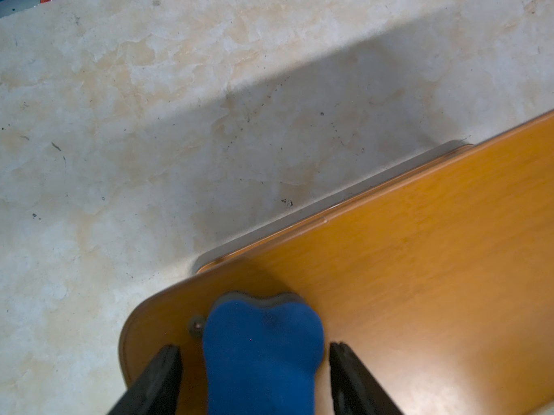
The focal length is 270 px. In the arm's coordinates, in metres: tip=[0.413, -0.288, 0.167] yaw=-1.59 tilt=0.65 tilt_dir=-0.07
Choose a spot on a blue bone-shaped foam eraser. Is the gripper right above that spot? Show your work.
Blue bone-shaped foam eraser: pixel (261, 379)
Going straight down, the gripper lands at: (260, 357)
Offset right in the image ≈ 0.000 m
Offset up in the image ≈ -0.001 m
Image right, in the arm's axes = (cos(yaw), sin(yaw)) = (cos(-1.59), sin(-1.59)) = (-0.019, -1.000)
Image up, in the arm's axes = (-sin(yaw), cos(yaw)) = (1.000, -0.019)
Move = offset right × image right + offset up × image up = 0.000 × (-0.019, -1.000) + (-0.001) × (1.000, -0.019) = (-0.001, 0.000) m
New position = tip + move = (0.413, -0.288) + (-0.001, 0.000) = (0.412, -0.288) m
Length of the move = √((-0.001)² + 0.000²) = 0.001 m
Lined up (within 0.02 m)? 0.001 < 0.02, so yes
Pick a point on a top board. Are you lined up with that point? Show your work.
Top board: pixel (473, 253)
Going straight down, the gripper lands at: (260, 357)
Offset right in the image ≈ 0.086 m
Offset up in the image ≈ 0.033 m
Image right, in the arm's axes = (cos(yaw), sin(yaw)) = (cos(-1.59), sin(-1.59)) = (-0.019, -1.000)
Image up, in the arm's axes = (-sin(yaw), cos(yaw)) = (1.000, -0.019)
Move = offset right × image right + offset up × image up = 0.086 × (-0.019, -1.000) + 0.033 × (1.000, -0.019) = (0.031, -0.087) m
New position = tip + move = (0.413, -0.288) + (0.031, -0.087) = (0.444, -0.375) m
Length of the move = √(0.031² + (-0.087)²) = 0.092 m
Lined up (within 0.02 m)? 0.092 ≥ 0.02, so no
